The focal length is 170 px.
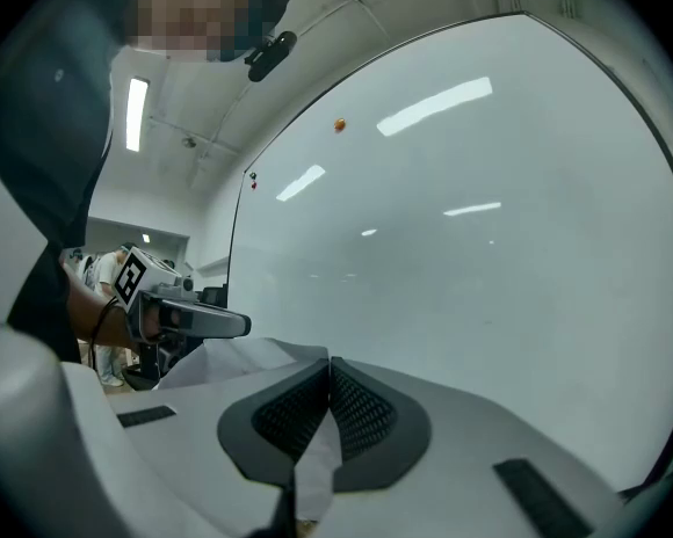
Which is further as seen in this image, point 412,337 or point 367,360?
point 367,360

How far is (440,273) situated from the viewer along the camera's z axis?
7.41 inches

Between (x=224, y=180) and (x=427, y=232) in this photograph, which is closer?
(x=427, y=232)

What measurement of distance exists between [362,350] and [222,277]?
7.844 feet

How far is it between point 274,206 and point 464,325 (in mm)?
509

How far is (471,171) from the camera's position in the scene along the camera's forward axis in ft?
0.559

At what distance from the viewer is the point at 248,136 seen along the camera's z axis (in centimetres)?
178.6

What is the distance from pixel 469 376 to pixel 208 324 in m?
0.291

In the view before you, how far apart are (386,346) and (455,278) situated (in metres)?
0.122

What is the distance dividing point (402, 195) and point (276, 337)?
15.62 inches

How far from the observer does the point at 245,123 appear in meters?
1.583

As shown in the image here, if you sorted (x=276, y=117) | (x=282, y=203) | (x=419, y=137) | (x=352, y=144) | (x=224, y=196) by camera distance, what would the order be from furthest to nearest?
(x=224, y=196) > (x=276, y=117) > (x=282, y=203) > (x=352, y=144) > (x=419, y=137)

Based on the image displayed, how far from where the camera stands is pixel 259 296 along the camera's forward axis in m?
0.475

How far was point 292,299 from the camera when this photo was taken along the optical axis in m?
0.363

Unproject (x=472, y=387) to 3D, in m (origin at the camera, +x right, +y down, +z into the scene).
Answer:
(0.152, 0.131, 0.141)

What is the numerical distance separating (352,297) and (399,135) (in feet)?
0.907

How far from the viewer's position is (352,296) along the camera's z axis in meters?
0.266

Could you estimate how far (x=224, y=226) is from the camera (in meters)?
1.949

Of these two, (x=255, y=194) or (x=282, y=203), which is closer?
(x=282, y=203)

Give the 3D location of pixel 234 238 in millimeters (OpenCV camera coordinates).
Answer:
(-444, -138, 700)

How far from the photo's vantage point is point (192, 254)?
9.068 ft

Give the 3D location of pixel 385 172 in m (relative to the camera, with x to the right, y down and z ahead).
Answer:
(0.077, -0.153, 0.251)

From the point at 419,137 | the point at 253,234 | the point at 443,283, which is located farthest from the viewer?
the point at 253,234
